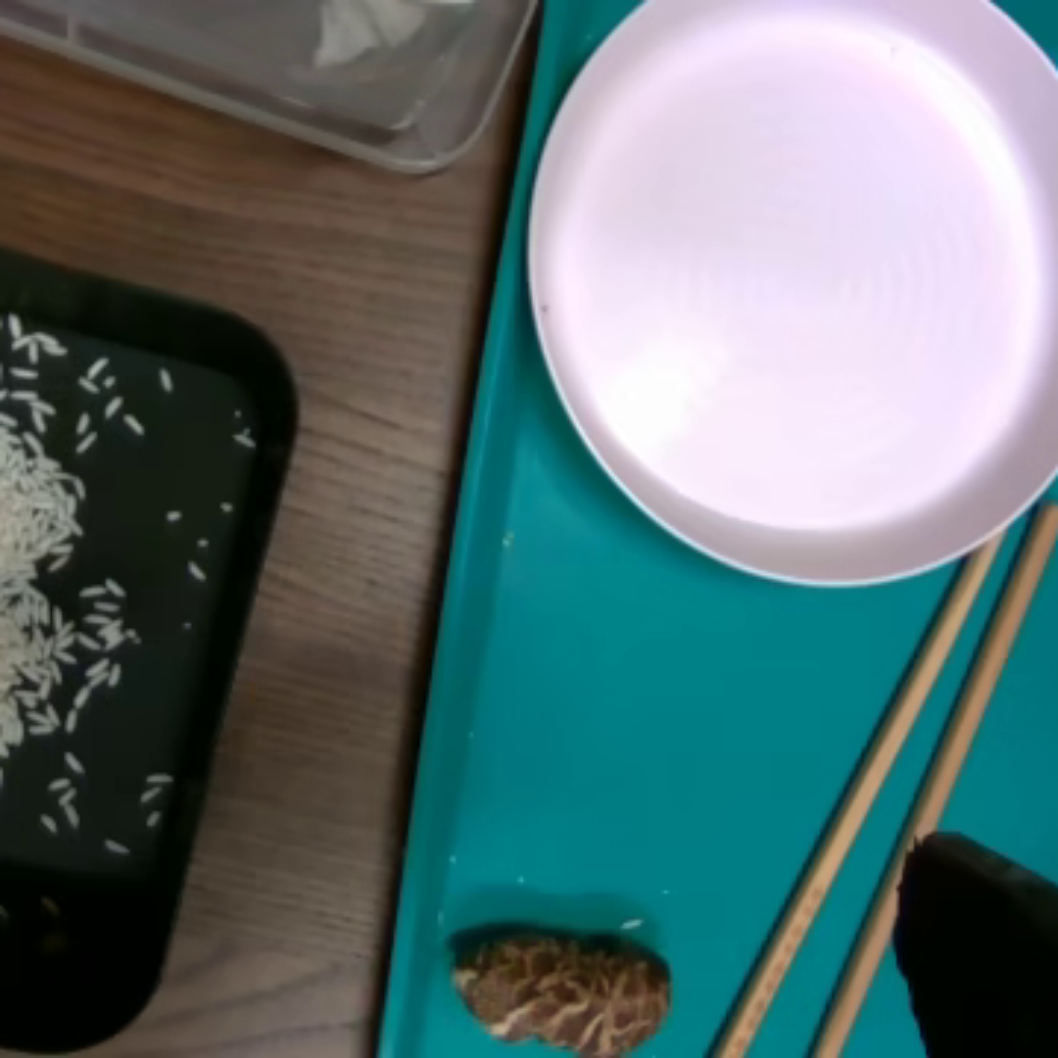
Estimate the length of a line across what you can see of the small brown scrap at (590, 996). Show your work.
True size ≈ 6.2 cm
Endpoints: (456, 986), (669, 1003)
Size in the image = √((669 − 456)² + (1003 − 986)²) = 214 px
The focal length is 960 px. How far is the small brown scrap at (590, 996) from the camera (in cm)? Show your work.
Depth = focal length × true size ÷ size in the image = 960 × 6.2 ÷ 214 = 27.8 cm
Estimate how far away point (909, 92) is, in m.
0.295
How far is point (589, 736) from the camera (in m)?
0.288
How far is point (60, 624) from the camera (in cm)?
26.2
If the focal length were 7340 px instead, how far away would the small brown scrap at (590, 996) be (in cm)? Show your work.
Depth = focal length × true size ÷ size in the image = 7340 × 6.2 ÷ 214 = 212.7 cm
